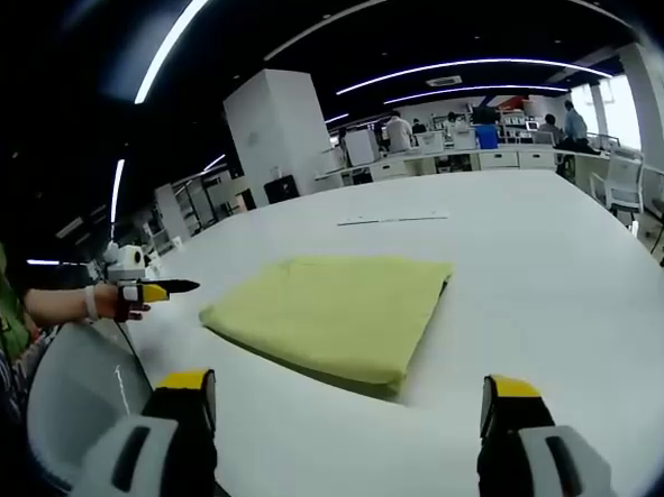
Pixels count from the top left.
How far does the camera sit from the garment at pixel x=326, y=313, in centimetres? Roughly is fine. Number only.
28
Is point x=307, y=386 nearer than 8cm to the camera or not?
nope
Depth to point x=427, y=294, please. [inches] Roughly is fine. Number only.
10
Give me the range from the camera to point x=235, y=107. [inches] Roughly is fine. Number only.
114
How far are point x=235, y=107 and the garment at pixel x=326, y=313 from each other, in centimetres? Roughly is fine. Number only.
372
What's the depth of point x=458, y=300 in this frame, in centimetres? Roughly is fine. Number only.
23
